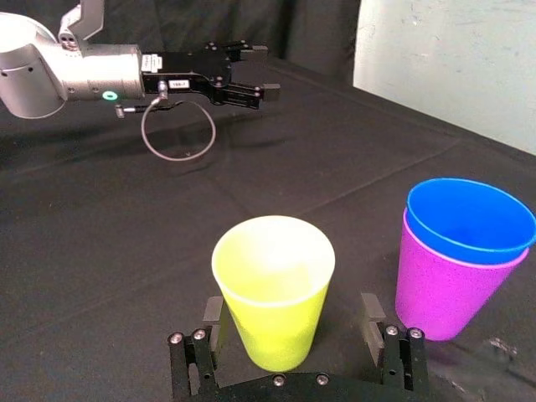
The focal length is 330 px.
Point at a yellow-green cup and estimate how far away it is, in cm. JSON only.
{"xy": [274, 261], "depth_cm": 20.6}
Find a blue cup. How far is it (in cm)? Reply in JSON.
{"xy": [466, 219], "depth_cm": 21.0}
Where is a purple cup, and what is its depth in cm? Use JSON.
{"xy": [441, 291], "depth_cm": 18.1}
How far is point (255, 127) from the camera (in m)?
0.492
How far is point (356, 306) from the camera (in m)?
0.240
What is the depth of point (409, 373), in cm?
13.9
